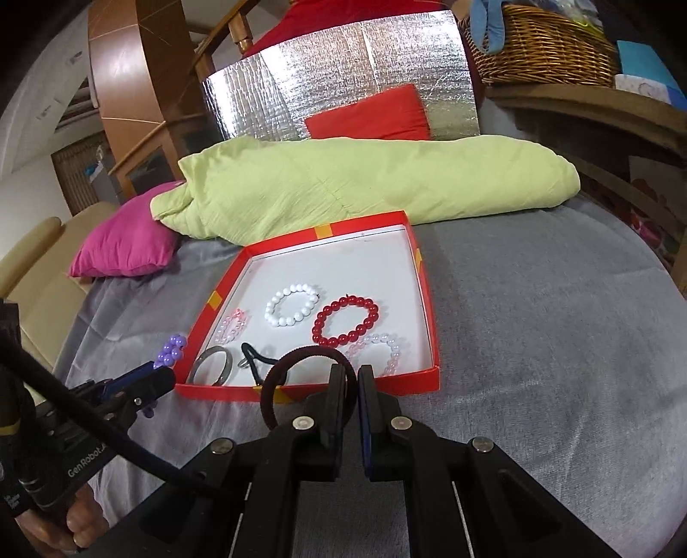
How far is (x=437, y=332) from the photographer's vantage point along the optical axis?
0.225 metres

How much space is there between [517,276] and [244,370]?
1.015 ft

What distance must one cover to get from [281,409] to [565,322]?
27.3 cm

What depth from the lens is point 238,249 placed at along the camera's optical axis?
51.6 centimetres

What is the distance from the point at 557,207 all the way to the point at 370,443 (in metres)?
0.489

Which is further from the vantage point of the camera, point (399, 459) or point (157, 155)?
point (157, 155)

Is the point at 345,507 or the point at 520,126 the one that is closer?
the point at 345,507

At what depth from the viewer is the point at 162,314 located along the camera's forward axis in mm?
401

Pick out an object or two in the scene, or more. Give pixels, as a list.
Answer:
- red tray [430,344]
- dark red hair tie [296,381]

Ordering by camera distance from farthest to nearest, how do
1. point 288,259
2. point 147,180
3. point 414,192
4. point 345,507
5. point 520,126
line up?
point 147,180, point 520,126, point 288,259, point 414,192, point 345,507

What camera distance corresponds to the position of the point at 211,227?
1.448 feet

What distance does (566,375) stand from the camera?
0.497 ft

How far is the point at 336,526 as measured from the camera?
0.126 m

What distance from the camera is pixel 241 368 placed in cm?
25.1

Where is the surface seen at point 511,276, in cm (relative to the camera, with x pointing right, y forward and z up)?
(18.0, 25.2, 2.9)

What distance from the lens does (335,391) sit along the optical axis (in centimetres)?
10.1

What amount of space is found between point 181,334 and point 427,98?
98.7 centimetres

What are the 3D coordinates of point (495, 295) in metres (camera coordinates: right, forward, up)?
(0.149, 0.238, 0.007)
